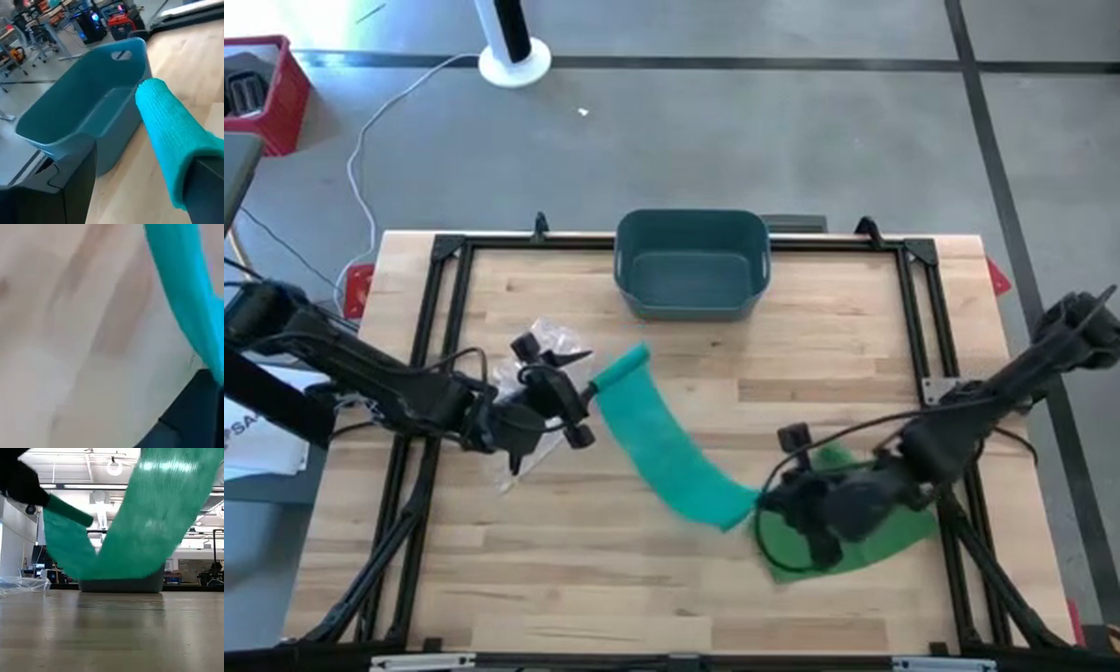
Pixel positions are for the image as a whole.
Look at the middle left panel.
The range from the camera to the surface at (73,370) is 12.0 inches.
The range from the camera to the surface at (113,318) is 12.9 inches.
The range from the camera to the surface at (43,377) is 11.9 inches.
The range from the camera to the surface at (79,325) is 12.7 inches.
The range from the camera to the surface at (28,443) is 11.1 inches.
